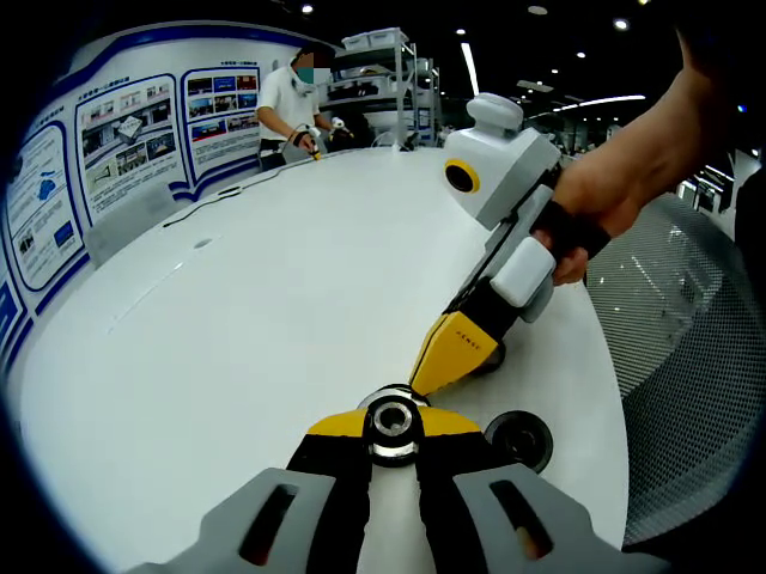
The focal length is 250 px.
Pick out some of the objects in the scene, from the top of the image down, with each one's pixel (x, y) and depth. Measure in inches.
- white plastic bin: [376, 85]; 71.0 in
- white plastic bin: [425, 97]; 107.7 in
- white plastic bin: [377, 120]; 86.3 in

